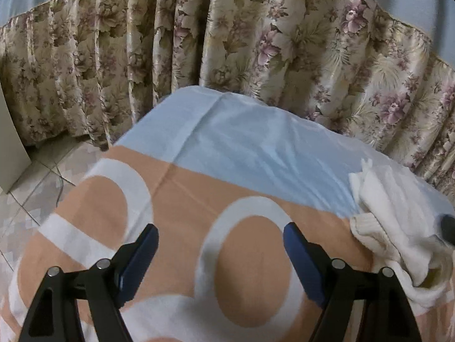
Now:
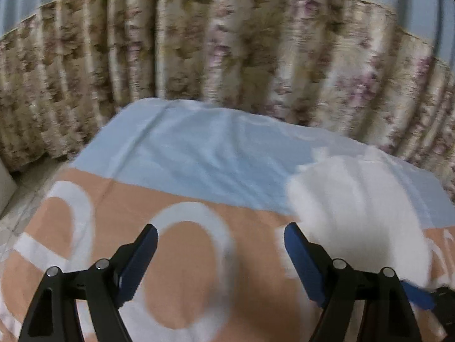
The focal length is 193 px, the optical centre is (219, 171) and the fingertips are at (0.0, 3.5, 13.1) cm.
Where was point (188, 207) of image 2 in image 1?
[258, 202]
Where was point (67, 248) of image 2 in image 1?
[117, 238]
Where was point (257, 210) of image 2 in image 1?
[320, 211]
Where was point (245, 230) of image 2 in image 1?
[309, 229]
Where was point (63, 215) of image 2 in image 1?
[111, 198]
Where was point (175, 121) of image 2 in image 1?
[232, 112]
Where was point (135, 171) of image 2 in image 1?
[197, 157]
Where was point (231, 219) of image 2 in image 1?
[296, 218]
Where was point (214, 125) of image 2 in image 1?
[270, 123]
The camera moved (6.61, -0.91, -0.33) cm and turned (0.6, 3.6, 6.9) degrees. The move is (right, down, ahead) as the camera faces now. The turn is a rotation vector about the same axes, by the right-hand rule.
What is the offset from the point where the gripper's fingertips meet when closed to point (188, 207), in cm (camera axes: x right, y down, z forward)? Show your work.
In image 1: (258, 202)
Lens distortion: small
With the camera's turn undone = (258, 202) rotated by (-0.6, -3.6, -6.9) degrees = (249, 200)
Parallax in x = 249 - 188 = 61 px
Pixels from centre = 249 - 219 = 30 px
Depth = (focal length · move right - pixels from centre · move ahead) / parallax = (193 · 6.61 - 30 · (-0.33)) / 61 = (1275.73 - (-9.9)) / 61 = 1285.63 / 61 = 21.1 cm
Right of the camera = (x - centre x) · depth / focal length = (188 - 219) · 21.1 / 193 = -3.4 cm
Down from the camera = (y - centre y) · depth / focal length = (207 - 171) · 21.1 / 193 = 3.9 cm
Offset = (right, down, depth) - fingertips = (-3.4, 3.9, 21.1) - (0.0, 3.5, 13.1) = (-3.4, 0.4, 8.0) cm
Between the fingers? no
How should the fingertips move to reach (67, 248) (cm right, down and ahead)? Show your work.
In image 1: (117, 238)
Lens distortion: too large to triangulate
Depth by eye ≈ 14.1 cm
Right of the camera ≈ -15.6 cm
Down from the camera ≈ 7.8 cm
Offset = (right, down, depth) - fingertips = (-15.6, 7.8, 14.1) - (0.0, 3.5, 13.1) = (-15.6, 4.3, 1.0) cm
Between the fingers? no
